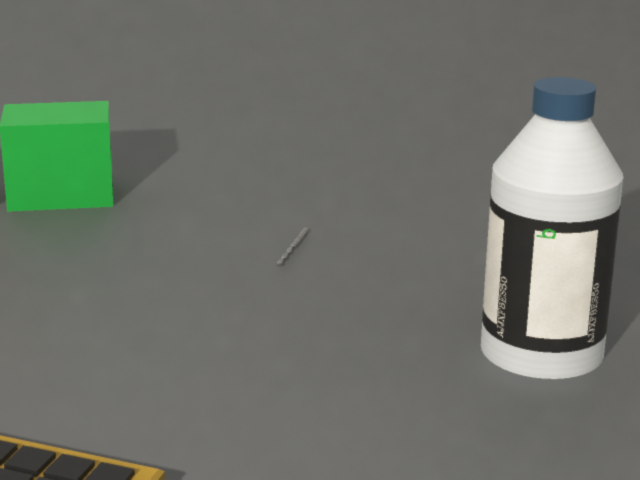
**Question:** Could you estimate how far the bottle @ x=552, y=239 is from the camera, in cm?
**Answer:** 64.8

**Question:** How far away does the block @ x=57, y=155 sit from the point where this was shot, in cm?
**Answer:** 86.5

**Question:** I'd like the distance from the camera to the point at x=619, y=251. In cm, please.
**Answer:** 82.7

**Question:** How far off is the point at x=624, y=286 from whoever took this picture, in cm?
**Answer:** 78.0

**Question:** I'm trying to tell which is farther from the camera, the point at x=255, y=116 or the point at x=497, y=192.
**Answer:** point at x=255, y=116

